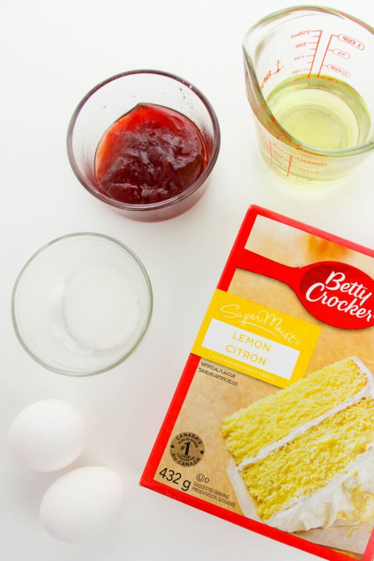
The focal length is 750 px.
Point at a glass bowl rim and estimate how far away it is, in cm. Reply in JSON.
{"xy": [161, 202], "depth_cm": 43.8}
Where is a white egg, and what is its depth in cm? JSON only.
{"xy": [82, 503], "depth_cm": 44.1}
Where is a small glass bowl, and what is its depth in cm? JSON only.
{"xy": [120, 105], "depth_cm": 47.8}
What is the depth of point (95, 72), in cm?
50.6
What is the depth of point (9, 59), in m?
0.51
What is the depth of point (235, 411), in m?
0.42
